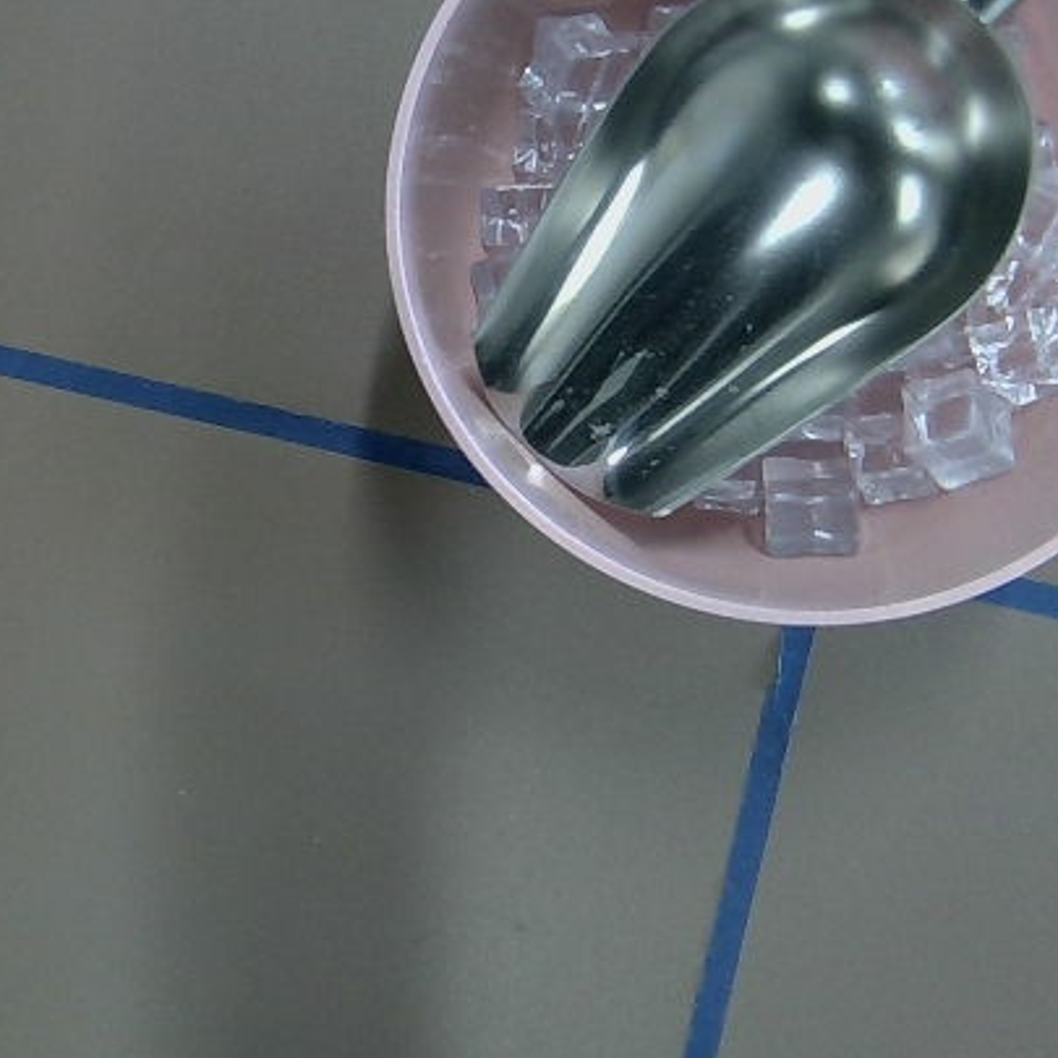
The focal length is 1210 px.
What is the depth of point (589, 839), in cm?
38.5
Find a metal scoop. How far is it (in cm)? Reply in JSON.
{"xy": [798, 189], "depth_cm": 28.9}
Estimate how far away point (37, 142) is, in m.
0.407
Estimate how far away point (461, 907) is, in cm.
38.9
